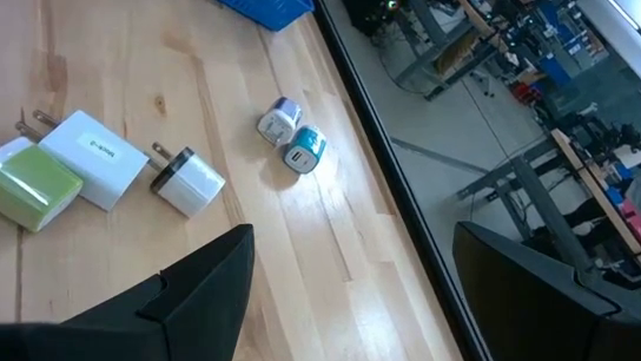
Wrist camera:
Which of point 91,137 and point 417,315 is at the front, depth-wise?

point 91,137

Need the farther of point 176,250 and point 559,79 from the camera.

point 559,79

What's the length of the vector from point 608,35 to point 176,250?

about 5.571 m

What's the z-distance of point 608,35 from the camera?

about 4.293 m

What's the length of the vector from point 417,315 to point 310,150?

about 0.192 m

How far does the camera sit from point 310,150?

about 0.345 m

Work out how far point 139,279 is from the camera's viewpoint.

about 0.215 m

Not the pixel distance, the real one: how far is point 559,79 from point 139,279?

about 5.261 m

